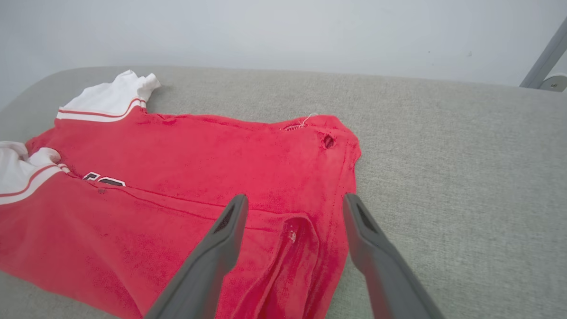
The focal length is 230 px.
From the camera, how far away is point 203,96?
1.114 feet

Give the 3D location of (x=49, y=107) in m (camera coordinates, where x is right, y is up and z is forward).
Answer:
(-0.441, 0.099, 0.429)

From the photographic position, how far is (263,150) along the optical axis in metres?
0.24

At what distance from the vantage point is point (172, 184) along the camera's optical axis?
0.24 metres

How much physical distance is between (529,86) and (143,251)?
0.65m

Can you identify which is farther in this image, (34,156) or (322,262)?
(34,156)

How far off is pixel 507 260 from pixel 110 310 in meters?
0.30

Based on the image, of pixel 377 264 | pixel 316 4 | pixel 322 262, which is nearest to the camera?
pixel 377 264

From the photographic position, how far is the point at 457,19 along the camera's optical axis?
359 mm

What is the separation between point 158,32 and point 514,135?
669mm

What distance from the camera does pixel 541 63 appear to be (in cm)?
37.2

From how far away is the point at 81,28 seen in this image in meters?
0.59

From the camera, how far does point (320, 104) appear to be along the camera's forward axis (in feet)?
0.95

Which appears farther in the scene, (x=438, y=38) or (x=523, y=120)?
(x=438, y=38)

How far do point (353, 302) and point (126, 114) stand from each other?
337 mm

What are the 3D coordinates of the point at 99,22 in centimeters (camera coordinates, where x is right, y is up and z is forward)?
(-45.0, 33.6, 55.8)

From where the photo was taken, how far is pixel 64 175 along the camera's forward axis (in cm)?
25.4
